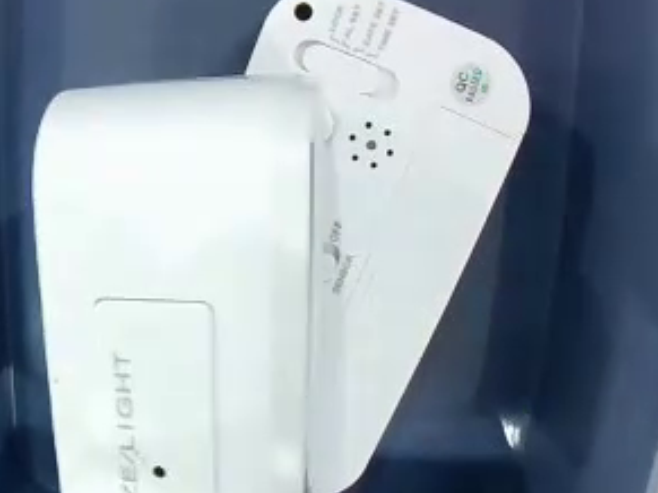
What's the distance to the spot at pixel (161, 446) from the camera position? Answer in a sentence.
In camera coordinates, the spot at pixel (161, 446) has a depth of 14.4cm.
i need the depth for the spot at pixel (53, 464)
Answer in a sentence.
In camera coordinates, the spot at pixel (53, 464) has a depth of 27.5cm.
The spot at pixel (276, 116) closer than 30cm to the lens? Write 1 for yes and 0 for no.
1
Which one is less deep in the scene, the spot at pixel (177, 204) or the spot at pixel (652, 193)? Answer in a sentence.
Of the spot at pixel (177, 204) and the spot at pixel (652, 193), the one in front from the camera's view is the spot at pixel (177, 204).
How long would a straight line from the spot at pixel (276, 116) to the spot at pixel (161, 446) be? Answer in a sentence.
The real-world distance between the spot at pixel (276, 116) and the spot at pixel (161, 446) is approximately 6.3cm.
